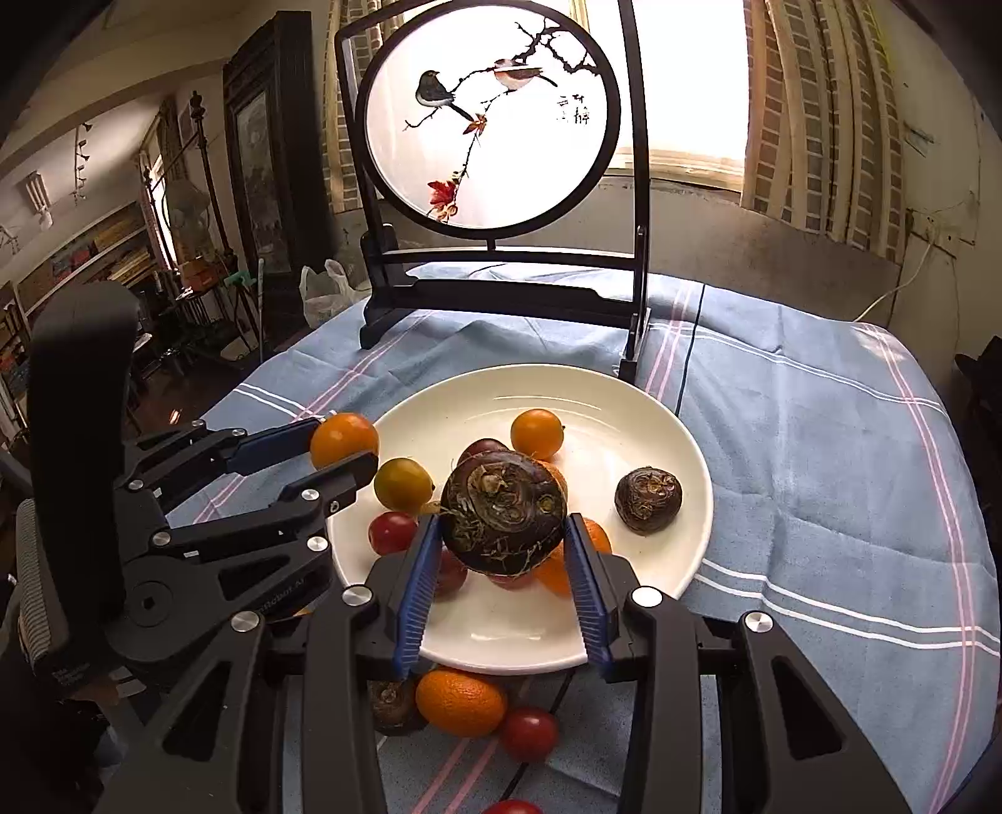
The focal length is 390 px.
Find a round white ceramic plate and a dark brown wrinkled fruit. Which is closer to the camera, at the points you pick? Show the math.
Round white ceramic plate: at (488, 628), depth ≈ 19.5 cm
Dark brown wrinkled fruit: at (502, 504), depth ≈ 11.5 cm
Depths: 11.5 < 19.5
Closer to the camera: dark brown wrinkled fruit
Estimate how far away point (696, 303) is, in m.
0.47
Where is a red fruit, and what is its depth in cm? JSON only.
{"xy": [454, 583], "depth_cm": 20.1}
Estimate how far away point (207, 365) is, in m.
2.30
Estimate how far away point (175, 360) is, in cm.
239.5
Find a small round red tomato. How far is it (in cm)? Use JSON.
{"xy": [530, 733], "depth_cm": 13.6}
